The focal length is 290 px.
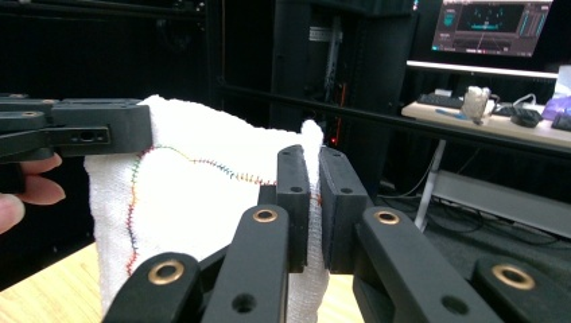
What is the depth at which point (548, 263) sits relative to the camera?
1460 millimetres

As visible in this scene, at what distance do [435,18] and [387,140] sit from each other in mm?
587

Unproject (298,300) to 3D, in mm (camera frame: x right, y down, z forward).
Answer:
(4, 46, 97)

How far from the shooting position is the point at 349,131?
2053 millimetres

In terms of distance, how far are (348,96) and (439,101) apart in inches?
31.18

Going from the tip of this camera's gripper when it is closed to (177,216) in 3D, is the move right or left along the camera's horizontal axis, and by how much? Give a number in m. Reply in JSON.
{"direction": "left", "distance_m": 0.061}

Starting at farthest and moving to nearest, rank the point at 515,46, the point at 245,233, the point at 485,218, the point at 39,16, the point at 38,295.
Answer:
the point at 485,218 > the point at 515,46 > the point at 39,16 > the point at 38,295 > the point at 245,233

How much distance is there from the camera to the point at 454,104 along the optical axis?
1.196 m

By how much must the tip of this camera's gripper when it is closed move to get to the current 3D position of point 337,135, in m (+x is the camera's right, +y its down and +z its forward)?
(0.364, -0.191, 1.976)

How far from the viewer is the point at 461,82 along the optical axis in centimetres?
139.8

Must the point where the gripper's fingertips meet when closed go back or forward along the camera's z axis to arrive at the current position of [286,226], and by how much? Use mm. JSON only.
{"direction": "back", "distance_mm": 44}

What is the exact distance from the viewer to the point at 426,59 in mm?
1356

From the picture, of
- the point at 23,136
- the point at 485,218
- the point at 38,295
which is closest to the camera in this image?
the point at 23,136

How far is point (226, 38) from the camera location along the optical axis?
4.527 feet

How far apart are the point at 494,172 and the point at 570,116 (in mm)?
688

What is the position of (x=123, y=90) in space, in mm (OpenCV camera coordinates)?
(-631, -275, 1137)

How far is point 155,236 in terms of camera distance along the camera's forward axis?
0.144 meters

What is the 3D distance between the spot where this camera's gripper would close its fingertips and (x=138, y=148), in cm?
9.6

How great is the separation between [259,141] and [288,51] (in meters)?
1.402

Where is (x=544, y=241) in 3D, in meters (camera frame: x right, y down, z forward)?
(1.445, 0.448, 1.617)

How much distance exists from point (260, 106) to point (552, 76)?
127.6cm

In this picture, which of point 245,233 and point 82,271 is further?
point 82,271

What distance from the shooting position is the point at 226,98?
1.496 metres

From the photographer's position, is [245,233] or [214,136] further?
[214,136]

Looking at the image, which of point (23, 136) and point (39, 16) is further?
point (39, 16)

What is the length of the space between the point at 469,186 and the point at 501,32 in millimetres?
703

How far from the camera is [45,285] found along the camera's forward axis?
0.446 metres
